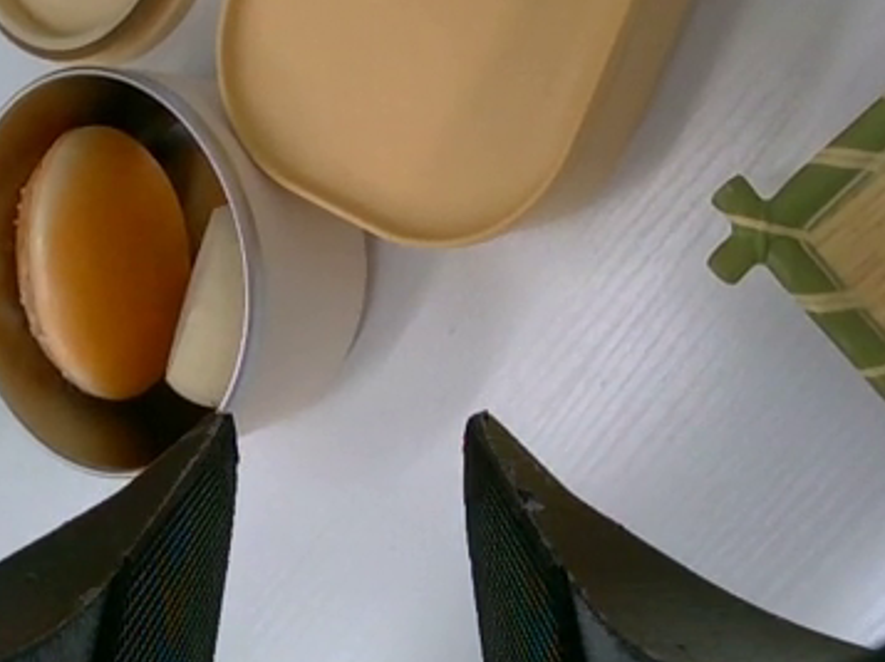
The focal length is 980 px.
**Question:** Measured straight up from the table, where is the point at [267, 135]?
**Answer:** 48 mm

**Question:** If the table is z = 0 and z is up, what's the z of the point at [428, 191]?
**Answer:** 47 mm

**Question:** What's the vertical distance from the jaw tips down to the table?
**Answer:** 131 mm

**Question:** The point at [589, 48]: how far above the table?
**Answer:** 48 mm

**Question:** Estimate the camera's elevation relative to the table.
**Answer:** 253 mm

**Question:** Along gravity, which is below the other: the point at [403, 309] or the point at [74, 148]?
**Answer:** the point at [403, 309]

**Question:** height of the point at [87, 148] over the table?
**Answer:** 45 mm

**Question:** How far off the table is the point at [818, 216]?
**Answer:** 19 mm

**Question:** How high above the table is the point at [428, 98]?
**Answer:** 46 mm

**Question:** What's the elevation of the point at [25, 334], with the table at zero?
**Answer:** 52 mm

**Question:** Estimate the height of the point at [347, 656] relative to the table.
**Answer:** 0 mm

